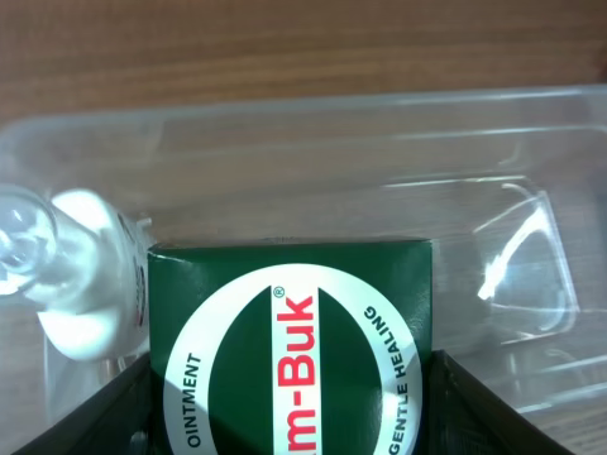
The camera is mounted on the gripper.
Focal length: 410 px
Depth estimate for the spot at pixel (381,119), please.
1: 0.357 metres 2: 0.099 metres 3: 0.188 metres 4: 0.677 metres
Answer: 3
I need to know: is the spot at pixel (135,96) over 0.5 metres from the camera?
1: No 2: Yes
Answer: 1
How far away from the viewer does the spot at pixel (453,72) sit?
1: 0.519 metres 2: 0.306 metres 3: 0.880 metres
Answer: 2
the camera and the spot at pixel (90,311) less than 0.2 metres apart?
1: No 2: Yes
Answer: 2
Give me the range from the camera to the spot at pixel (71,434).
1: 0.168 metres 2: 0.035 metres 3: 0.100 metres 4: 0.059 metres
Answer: 4
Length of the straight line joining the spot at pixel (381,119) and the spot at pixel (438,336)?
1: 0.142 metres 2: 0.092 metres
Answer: 1
